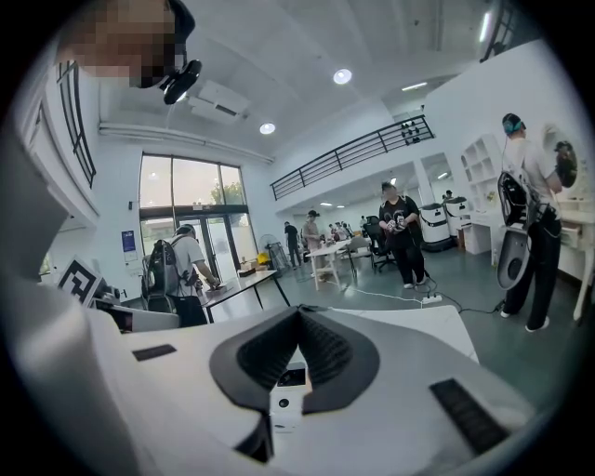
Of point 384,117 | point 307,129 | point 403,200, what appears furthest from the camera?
point 307,129

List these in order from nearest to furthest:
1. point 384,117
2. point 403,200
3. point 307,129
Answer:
1. point 403,200
2. point 384,117
3. point 307,129

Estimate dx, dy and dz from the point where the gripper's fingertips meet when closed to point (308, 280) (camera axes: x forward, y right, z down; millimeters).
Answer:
(3266, 255, 1084)

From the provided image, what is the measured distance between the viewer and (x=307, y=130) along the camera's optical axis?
15.104ft

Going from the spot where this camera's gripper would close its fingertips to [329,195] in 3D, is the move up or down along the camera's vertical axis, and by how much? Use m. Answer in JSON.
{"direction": "up", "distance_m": 1.433}

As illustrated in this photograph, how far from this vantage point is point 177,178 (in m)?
3.261

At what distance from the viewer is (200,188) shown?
3.826 metres

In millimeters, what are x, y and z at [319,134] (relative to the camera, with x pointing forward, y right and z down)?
(4363, 757, -3595)

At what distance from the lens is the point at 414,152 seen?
2854mm

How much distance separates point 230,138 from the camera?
4087 millimetres

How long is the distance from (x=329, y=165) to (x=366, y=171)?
4.118ft

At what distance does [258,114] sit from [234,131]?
112.3 centimetres

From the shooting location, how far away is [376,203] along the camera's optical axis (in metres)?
4.282

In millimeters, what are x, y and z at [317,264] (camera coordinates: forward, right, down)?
(2895, 407, 632)

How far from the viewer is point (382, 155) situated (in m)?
3.384

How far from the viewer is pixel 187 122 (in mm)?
2783

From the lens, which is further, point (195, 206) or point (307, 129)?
point (307, 129)

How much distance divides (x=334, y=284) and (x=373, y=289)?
2.714 ft

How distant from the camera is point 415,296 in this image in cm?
145.8

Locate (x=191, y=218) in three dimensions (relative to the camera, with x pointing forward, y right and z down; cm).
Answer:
(349.6, -313.2, -48.5)

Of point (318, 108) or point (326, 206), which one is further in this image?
point (326, 206)

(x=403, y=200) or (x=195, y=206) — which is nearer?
(x=403, y=200)

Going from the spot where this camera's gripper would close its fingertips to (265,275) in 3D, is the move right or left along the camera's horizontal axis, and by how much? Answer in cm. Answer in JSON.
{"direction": "left", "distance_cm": 44.9}

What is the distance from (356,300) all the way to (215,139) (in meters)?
5.709

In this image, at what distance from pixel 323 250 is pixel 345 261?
1574 millimetres

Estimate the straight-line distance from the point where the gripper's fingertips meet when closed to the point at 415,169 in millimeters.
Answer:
4680

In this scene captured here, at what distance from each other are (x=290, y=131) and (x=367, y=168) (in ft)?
10.670
